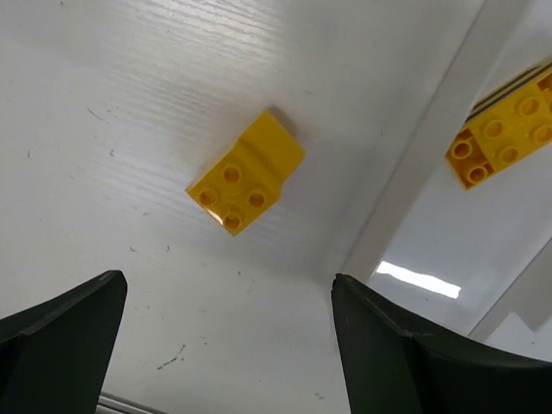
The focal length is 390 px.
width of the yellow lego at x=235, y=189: 3.1 centimeters
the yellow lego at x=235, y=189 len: 5.8 centimeters
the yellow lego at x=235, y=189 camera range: 17.7 centimeters
